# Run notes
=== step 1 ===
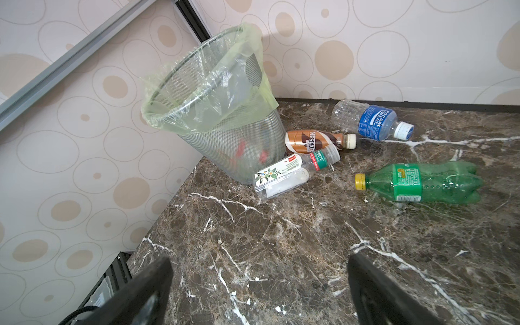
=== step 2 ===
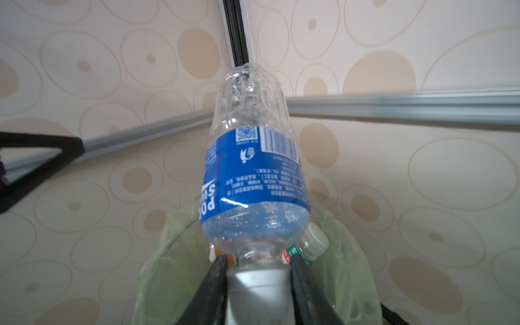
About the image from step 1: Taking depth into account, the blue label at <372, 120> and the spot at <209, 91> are 32.8 cm apart.
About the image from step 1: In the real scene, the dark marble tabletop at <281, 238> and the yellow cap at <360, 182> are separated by 19.5 cm, point to point.
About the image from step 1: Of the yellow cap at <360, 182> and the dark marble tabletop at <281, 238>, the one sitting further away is the dark marble tabletop.
